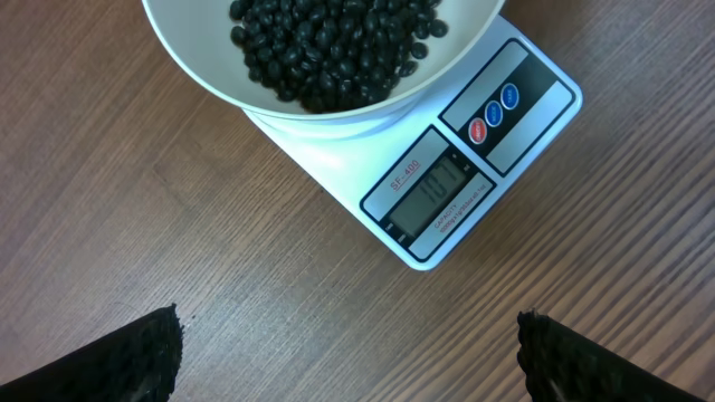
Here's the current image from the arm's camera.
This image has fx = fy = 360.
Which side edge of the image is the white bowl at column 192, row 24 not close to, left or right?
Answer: right
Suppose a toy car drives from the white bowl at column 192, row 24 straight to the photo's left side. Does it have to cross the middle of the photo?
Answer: no
